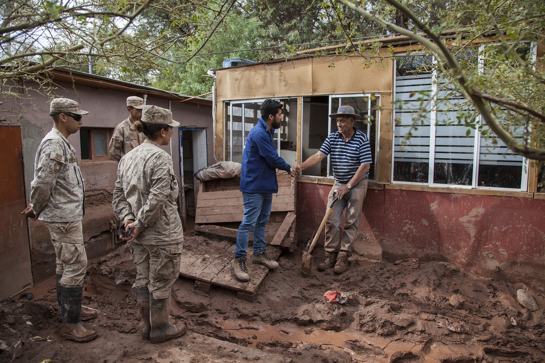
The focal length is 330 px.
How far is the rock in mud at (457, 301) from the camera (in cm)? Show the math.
Edge pixels: (451, 296), (463, 307)
True span ≈ 20.0 cm
Span in the image = √((463 - 451)² + (307 - 296)²) = 16 px
Distance = focal length × true span / span in the image = 330 × 20.0 / 16 = 412.5 cm
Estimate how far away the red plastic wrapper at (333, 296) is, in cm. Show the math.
Edge pixels: (323, 295), (339, 295)
True span ≈ 19.9 cm
Span in the image = 339 - 323 = 16 px
Distance = focal length × true span / span in the image = 330 × 19.9 / 16 = 410.4 cm
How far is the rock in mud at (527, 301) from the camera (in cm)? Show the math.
Edge pixels: (516, 292), (538, 309)
True span ≈ 35.2 cm
Span in the image = √((538 - 516)² + (309 - 292)²) = 28 px
Distance = focal length × true span / span in the image = 330 × 35.2 / 28 = 414.9 cm
